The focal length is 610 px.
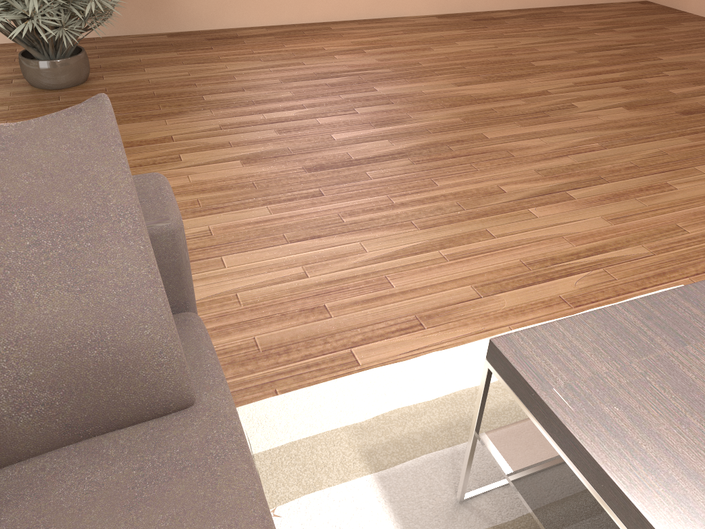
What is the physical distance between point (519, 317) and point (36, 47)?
11.5 feet

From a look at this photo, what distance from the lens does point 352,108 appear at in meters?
3.88

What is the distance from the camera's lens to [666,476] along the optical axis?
3.29 ft

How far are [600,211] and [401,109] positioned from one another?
153 cm

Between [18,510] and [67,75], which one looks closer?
[18,510]

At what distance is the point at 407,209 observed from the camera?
2842 mm

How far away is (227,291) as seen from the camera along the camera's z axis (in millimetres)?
2286

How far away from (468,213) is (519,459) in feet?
5.30

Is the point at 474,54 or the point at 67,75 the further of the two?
the point at 474,54

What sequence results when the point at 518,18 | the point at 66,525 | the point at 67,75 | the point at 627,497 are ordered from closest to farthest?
the point at 66,525 → the point at 627,497 → the point at 67,75 → the point at 518,18

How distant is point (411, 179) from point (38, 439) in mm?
2384

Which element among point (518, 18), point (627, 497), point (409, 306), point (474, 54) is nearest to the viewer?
point (627, 497)

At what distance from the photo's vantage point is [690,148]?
353 centimetres

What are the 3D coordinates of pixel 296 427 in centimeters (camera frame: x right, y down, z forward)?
(-16, 47, 177)

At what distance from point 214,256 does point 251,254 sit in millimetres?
149

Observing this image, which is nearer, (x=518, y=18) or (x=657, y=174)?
(x=657, y=174)

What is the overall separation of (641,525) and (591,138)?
304 cm

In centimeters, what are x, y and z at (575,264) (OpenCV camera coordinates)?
(92, 0, 251)

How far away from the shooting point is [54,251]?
3.15 ft

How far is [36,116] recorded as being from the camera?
11.9 ft

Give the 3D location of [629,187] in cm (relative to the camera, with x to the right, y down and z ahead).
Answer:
(140, -39, 309)

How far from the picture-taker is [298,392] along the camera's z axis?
1.87 m

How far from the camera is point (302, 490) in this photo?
5.23 ft
